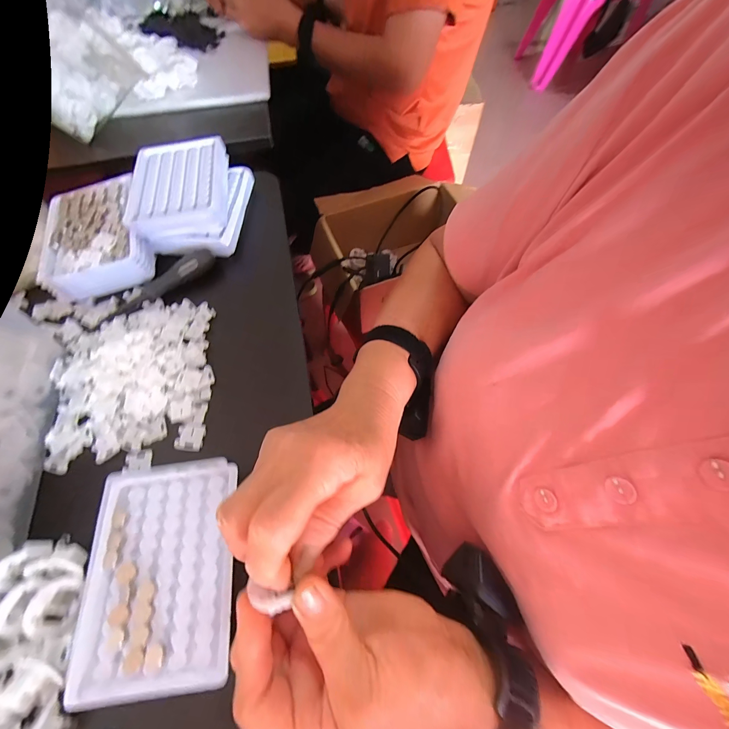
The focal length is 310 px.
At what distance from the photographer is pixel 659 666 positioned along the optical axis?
0.145m

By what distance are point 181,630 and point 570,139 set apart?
15.49 inches

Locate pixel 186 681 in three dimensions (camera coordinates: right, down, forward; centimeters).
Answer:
(-11.0, 19.6, 19.0)

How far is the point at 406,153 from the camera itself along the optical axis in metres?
0.720

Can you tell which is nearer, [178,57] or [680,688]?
[680,688]

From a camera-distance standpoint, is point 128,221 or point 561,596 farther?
point 128,221

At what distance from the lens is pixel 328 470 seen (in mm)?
165

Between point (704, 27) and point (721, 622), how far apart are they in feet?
0.842

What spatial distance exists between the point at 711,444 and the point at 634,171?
13.1 cm

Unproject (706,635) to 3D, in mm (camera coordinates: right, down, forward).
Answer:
(148, 118, 134)

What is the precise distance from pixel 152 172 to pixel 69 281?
15.3 centimetres

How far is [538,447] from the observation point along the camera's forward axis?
190 mm

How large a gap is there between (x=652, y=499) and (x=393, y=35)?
73.2 cm

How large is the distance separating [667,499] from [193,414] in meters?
0.324

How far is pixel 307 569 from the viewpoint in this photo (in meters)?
0.172

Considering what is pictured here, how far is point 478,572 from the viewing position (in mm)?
221

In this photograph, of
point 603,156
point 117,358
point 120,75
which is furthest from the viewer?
point 120,75

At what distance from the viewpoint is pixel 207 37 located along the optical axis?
1.898 ft

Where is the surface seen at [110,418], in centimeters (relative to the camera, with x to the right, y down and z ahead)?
(-22.5, 4.8, 27.3)

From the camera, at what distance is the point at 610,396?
0.531 ft

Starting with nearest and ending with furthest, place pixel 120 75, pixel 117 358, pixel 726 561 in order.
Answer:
pixel 726 561 → pixel 117 358 → pixel 120 75

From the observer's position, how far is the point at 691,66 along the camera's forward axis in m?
0.137

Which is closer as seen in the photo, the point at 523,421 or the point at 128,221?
the point at 523,421
